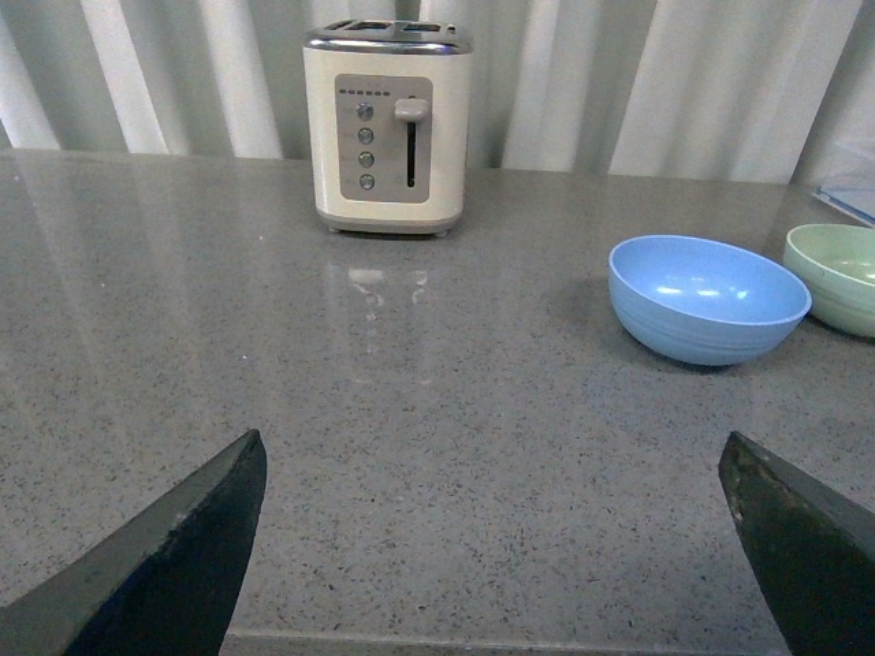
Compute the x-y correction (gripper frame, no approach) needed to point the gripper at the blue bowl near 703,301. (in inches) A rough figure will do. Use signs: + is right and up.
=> (8, -5)
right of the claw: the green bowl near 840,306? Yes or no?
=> yes
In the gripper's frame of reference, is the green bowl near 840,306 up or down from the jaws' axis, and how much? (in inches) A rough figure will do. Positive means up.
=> -5
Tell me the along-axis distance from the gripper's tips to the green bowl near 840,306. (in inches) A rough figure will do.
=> 11
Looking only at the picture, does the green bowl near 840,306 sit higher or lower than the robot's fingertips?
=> higher
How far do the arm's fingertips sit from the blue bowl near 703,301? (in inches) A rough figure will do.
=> 15
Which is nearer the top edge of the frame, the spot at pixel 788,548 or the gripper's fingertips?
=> the gripper's fingertips
